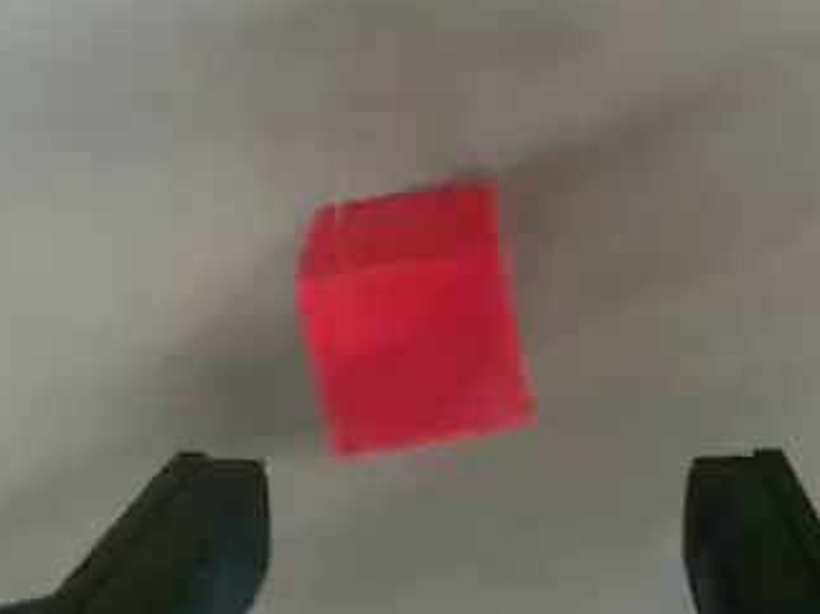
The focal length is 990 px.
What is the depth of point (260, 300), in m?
0.198
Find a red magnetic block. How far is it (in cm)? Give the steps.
Pixel: (404, 305)
Edges: (306, 337), (511, 300)
Apparent size = √((511 - 306)² + (337 - 300)²) = 208 px
True size ≈ 3.3 cm
Distance = focal length · true size / apparent size = 990 · 3.3 / 208 = 15.7 cm
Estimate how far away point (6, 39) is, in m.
0.178
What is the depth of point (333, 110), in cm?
18.8
